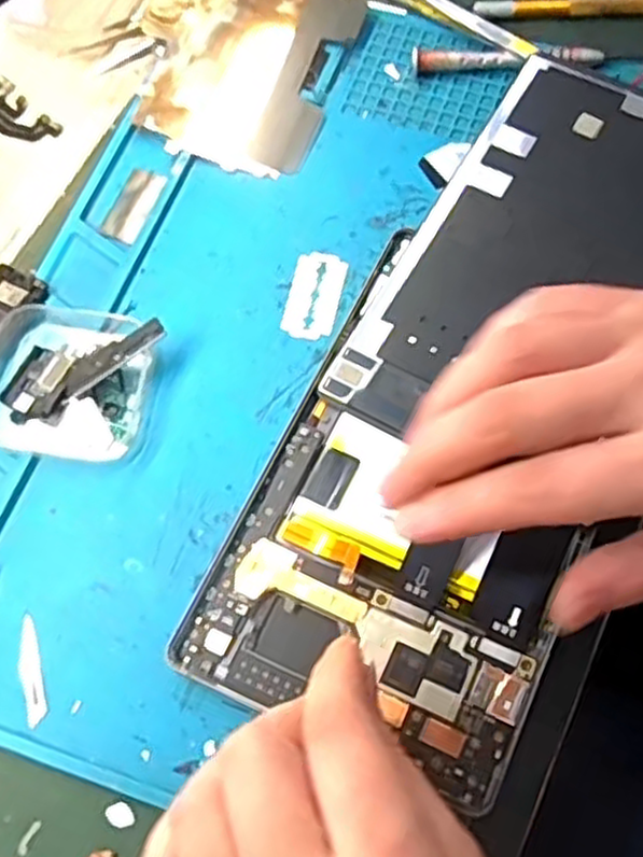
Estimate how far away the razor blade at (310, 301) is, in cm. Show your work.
Opposite edges: (326, 253), (302, 339)
Real span ≈ 3.9 cm
Apparent span = √((326 − 302)² + (339 − 253)²) = 89 px
Focal length ≈ 790 px
Depth = focal length × real span ÷ apparent span = 790 × 3.9 ÷ 89 = 34.6 cm
